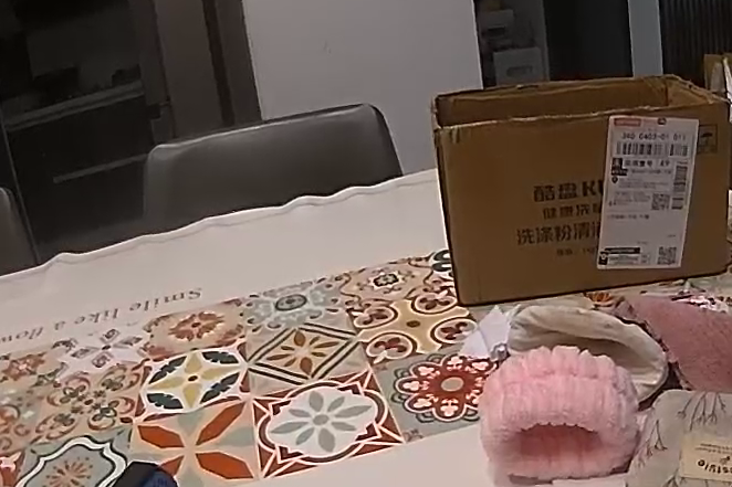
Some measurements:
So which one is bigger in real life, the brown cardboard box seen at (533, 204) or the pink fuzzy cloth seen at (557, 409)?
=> the brown cardboard box
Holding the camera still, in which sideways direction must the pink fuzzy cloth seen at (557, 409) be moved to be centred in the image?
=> left
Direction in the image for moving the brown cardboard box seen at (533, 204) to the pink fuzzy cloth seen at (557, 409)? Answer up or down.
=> down
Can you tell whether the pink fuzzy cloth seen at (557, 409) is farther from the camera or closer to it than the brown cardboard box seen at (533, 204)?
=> closer
